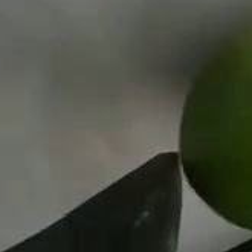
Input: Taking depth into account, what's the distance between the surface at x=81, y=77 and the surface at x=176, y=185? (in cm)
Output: 4
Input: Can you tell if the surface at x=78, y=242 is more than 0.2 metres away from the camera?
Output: No
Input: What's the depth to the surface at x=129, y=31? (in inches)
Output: 5
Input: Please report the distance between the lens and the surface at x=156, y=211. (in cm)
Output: 9
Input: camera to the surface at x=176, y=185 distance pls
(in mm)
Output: 103
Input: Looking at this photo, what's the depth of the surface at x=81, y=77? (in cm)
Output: 13
